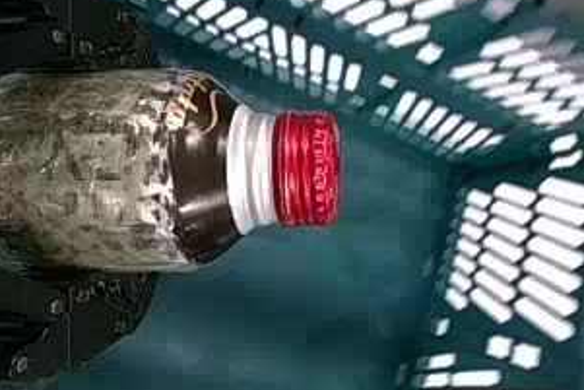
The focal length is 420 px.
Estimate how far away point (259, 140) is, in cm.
13.7
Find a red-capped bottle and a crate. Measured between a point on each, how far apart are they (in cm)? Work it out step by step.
Red-capped bottle: at (127, 169), depth ≈ 12.6 cm
Crate: at (489, 290), depth ≈ 30.2 cm
Gap across the image ≈ 20.2 cm
Depth gap = 30.2 - 12.6 = 17.6 cm
Total distance = √(gap across the image² + depth gap²) = √(20.2² + 17.6²) = 26.8 cm
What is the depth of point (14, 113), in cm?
13.8
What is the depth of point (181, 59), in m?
0.320
